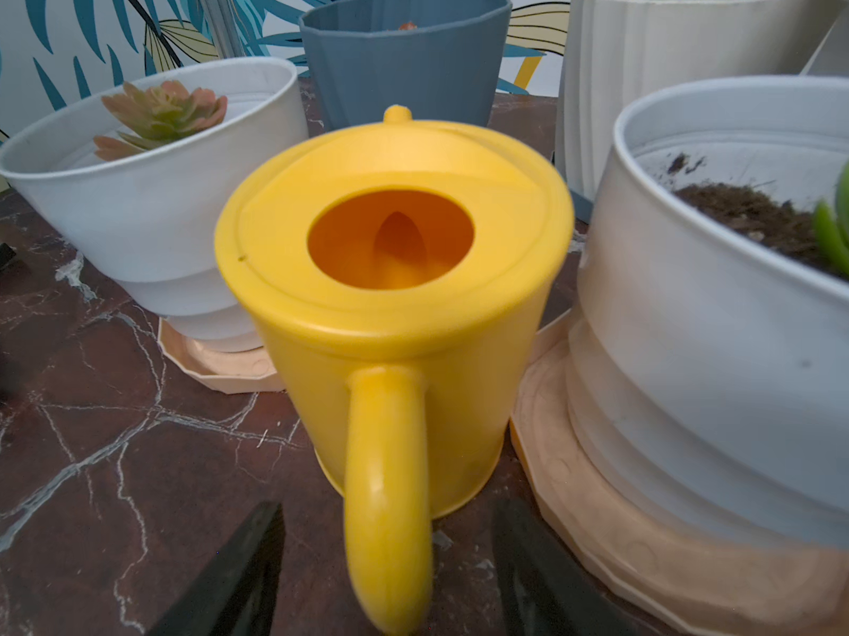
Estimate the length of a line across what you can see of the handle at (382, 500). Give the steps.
True size ≈ 1.5 cm
Edges: (344, 502), (429, 499)
Apparent size = √((429 - 344)² + (502 - 499)²) = 85 px
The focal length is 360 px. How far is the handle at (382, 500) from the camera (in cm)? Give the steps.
Depth = focal length × true size / apparent size = 360 × 1.5 / 85 = 6.4 cm
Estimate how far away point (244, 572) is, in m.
0.07
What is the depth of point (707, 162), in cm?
14.3
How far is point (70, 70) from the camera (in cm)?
47.8
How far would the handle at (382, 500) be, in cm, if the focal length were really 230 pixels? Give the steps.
Depth = focal length × true size / apparent size = 230 × 1.5 / 85 = 4.1 cm
